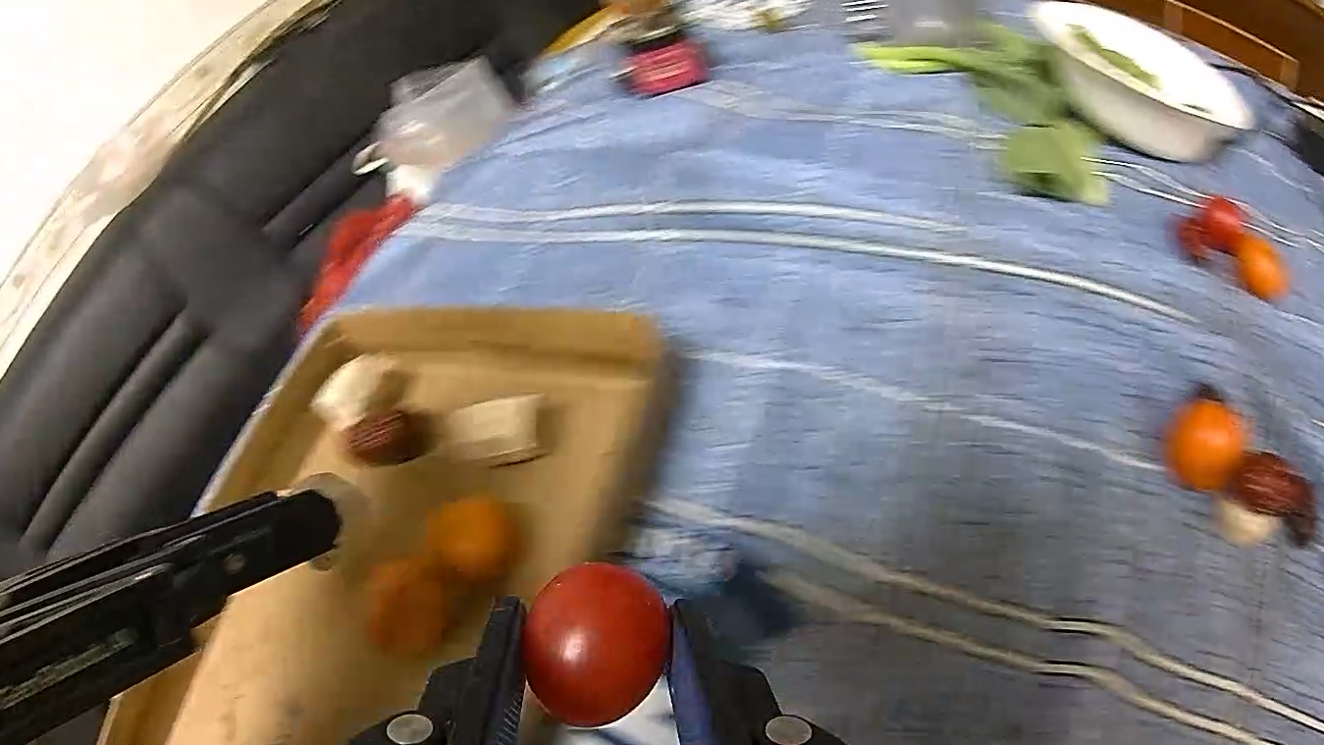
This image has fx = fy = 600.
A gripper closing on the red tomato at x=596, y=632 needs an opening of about 3.1 centimetres.
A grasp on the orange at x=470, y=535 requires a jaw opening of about 3.4 centimetres.
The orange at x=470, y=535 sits 21.3 centimetres from the camera.
